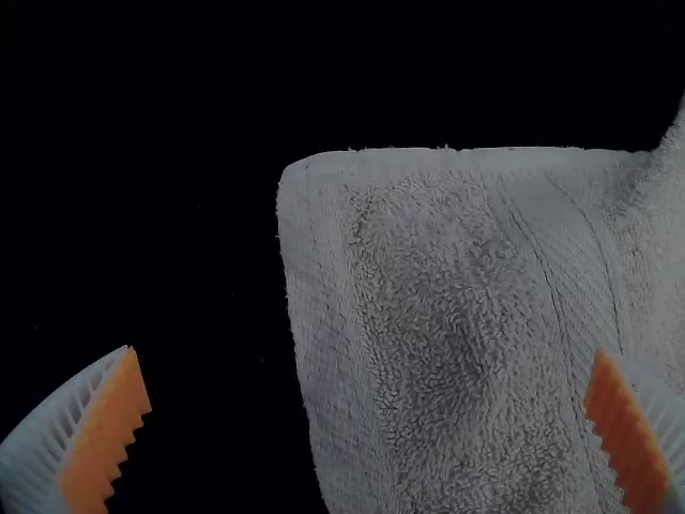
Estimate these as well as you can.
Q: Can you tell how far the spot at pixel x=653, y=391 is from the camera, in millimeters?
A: 102 millimeters.
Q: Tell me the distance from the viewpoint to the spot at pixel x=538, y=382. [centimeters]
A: Around 14.7 centimeters.
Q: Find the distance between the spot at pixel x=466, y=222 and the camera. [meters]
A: 0.163 meters or so.
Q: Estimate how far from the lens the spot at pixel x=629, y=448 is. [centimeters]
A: It's roughly 9.8 centimeters from the lens.
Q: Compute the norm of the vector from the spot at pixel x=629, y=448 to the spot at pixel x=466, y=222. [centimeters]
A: Best guess: 8.3 centimeters.
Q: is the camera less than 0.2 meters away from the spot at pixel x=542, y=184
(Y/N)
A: Y.
